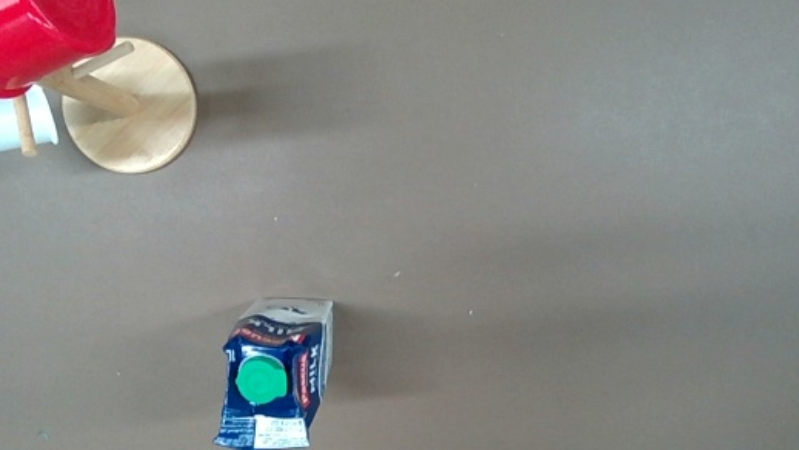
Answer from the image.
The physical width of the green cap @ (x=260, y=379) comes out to 3 cm.
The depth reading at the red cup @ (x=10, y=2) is 27 cm.
